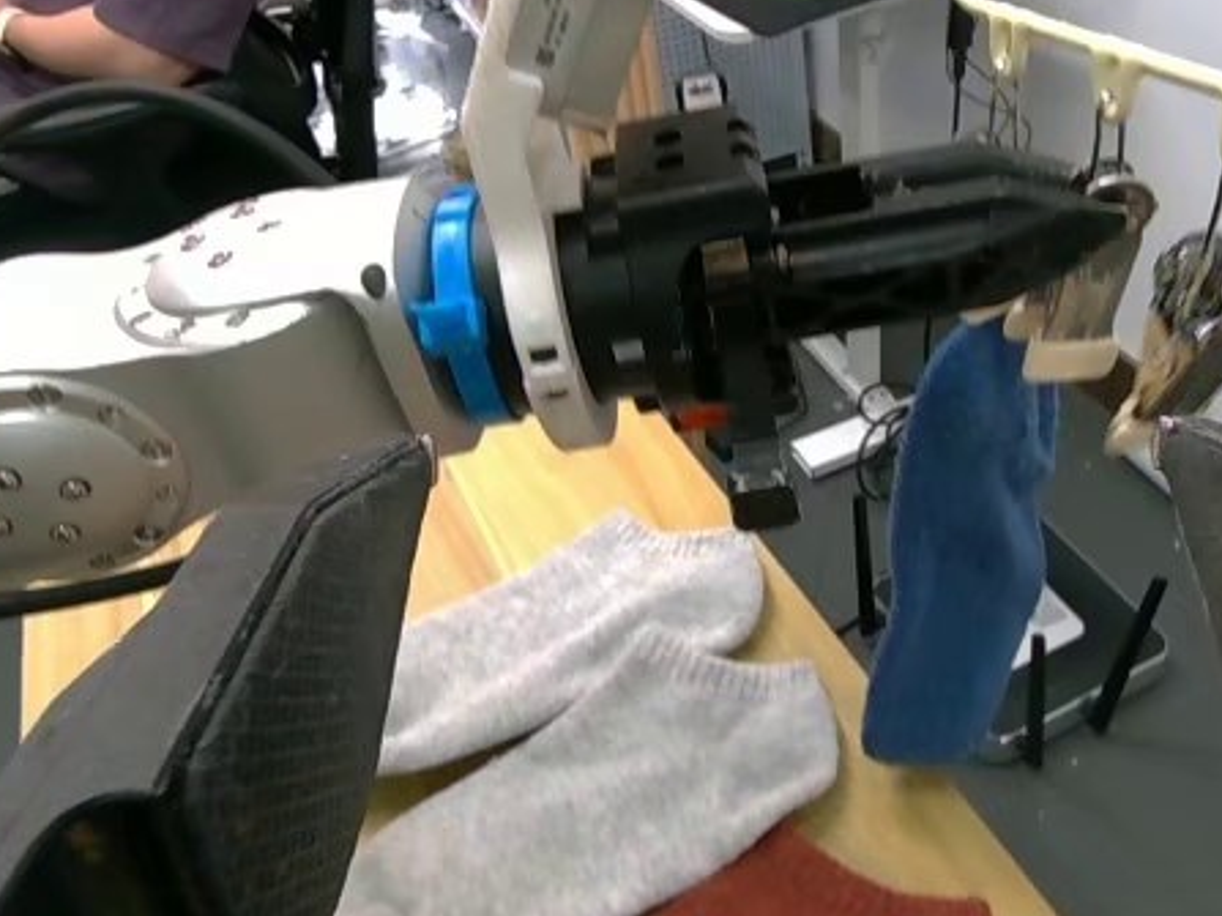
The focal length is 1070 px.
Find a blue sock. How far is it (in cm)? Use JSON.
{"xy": [982, 430], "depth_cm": 28.6}
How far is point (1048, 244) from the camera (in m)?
0.216
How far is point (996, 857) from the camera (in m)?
0.345
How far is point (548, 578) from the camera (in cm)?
44.0
